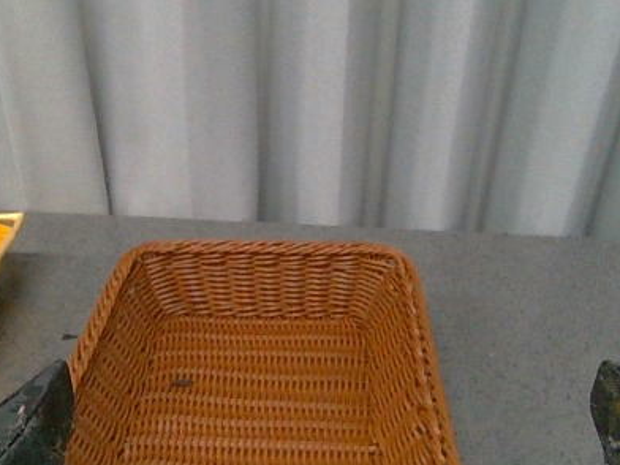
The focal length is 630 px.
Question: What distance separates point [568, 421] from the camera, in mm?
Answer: 470

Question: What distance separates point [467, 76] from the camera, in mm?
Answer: 625

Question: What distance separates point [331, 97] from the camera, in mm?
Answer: 643

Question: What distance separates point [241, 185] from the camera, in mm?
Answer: 700

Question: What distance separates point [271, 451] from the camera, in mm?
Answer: 417

